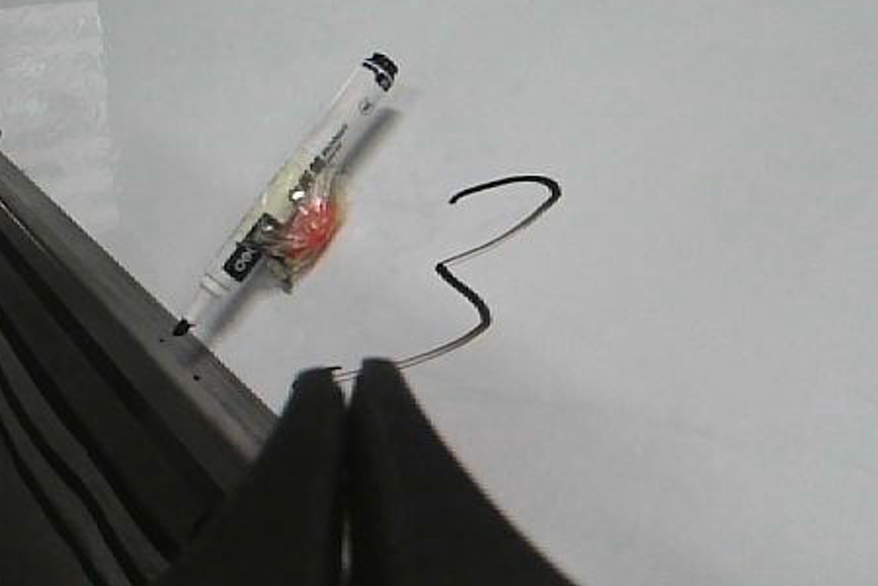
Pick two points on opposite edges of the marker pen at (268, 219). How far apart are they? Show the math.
Actual span ≈ 13.5 cm
Edges: (180, 335), (390, 61)
Apparent span = √((390 - 180)² + (335 - 61)²) = 345 px
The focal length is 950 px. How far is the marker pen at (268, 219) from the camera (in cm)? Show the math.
Depth = focal length · actual span / apparent span = 950 · 13.5 / 345 = 37.2 cm
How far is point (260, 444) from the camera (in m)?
0.329
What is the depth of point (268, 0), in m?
0.513
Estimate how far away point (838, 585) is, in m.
0.221
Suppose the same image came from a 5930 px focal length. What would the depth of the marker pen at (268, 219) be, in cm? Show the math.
Depth = focal length · actual span / apparent span = 5930 · 13.5 / 345 = 232.0 cm
